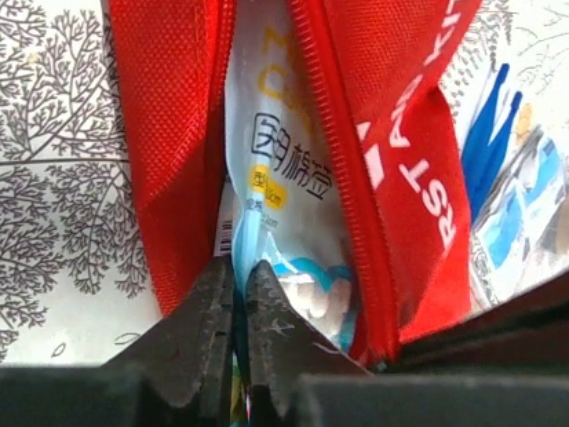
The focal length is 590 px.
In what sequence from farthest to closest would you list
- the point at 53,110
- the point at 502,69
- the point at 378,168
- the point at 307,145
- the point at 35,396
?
the point at 502,69
the point at 378,168
the point at 307,145
the point at 53,110
the point at 35,396

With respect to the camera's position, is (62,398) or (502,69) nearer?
(62,398)

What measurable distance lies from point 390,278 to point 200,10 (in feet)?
0.27

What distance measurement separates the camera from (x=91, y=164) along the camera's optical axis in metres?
0.14

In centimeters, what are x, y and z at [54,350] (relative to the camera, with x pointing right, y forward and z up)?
(-5.5, 13.8, -3.3)

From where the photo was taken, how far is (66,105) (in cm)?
12.8

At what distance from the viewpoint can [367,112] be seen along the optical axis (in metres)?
0.18

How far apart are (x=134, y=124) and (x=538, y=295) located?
0.11 m

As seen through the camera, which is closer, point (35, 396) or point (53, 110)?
point (35, 396)

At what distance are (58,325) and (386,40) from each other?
0.399 feet

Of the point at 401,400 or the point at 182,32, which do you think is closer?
the point at 401,400

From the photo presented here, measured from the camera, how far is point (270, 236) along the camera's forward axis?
0.479 feet

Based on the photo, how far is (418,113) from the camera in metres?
0.21

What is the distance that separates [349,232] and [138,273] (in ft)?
0.18

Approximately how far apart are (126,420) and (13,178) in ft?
0.34

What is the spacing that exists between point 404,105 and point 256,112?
0.263ft

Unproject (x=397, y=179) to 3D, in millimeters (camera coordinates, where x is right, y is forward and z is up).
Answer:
(37, 198, 11)

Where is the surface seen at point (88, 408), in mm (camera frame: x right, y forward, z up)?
(-11, 33, -11)

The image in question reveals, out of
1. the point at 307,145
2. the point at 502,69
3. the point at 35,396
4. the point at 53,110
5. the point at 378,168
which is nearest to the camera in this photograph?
the point at 35,396

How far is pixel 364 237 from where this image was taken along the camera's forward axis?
5.82 inches

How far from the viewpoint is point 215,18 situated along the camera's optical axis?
127mm

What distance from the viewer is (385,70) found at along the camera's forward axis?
0.597 feet

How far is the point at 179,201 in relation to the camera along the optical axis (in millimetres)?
142
